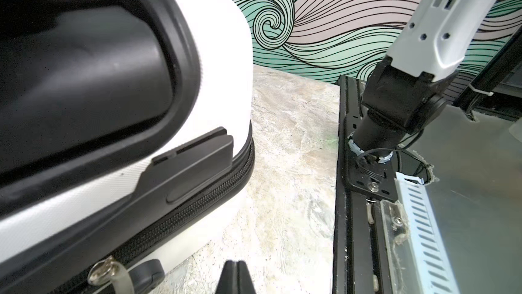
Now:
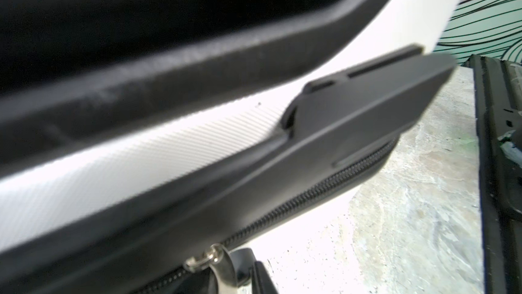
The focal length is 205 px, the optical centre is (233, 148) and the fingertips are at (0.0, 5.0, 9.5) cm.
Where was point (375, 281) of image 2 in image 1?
[270, 251]
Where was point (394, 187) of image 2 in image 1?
[285, 181]
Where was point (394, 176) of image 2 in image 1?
[285, 173]
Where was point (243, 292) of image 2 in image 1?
[171, 285]
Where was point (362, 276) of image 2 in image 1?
[261, 250]
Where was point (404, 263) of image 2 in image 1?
[289, 234]
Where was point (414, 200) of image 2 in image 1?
[297, 188]
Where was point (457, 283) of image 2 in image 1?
[319, 240]
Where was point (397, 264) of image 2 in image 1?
[284, 236]
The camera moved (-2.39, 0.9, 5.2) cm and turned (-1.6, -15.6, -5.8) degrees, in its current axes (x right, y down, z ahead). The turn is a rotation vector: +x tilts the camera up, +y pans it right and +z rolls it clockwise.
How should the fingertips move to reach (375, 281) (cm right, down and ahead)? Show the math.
In image 1: (270, 251)
Lens distortion: small
Without the rotation = (270, 251) rotated by (1.6, 15.6, 5.8) degrees = (319, 259)
Shift in x = 319 - 375 = -56 px
Pixels from centre = 319 - 233 = 86 px
Depth = (focal length * move right - pixels from centre * move ahead) / shift = (205 * (-2.39) - 86 * 5.2) / (-56) = (-489.95 - 447.2) / (-56) = -937.15 / (-56) = 16.7 cm
Right of the camera ≈ 11.6 cm
Down from the camera ≈ 10.1 cm
Offset = (right, down, depth) - fingertips = (11.6, 10.1, 16.7) - (0.0, 5.0, 9.5) = (11.6, 5.1, 7.2) cm
Would closing now pinch that exact spot? no
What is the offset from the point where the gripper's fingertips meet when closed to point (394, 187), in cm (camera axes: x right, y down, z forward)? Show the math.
In image 1: (285, 181)
Lens distortion: small
Without the rotation = (285, 181) rotated by (1.6, 15.6, 5.8) degrees = (346, 187)
Shift in x = 346 - 394 = -48 px
Pixels from centre = 346 - 233 = 113 px
Depth = (focal length * move right - pixels from centre * move ahead) / shift = (205 * (-2.39) - 113 * 5.2) / (-48) = (-489.95 - 587.6) / (-48) = -1077.55 / (-48) = 22.4 cm
Right of the camera ≈ 17.7 cm
Down from the camera ≈ 4.0 cm
Offset = (right, down, depth) - fingertips = (17.7, 4.0, 22.4) - (0.0, 5.0, 9.5) = (17.7, -1.0, 12.9) cm
Would closing now pinch that exact spot? no
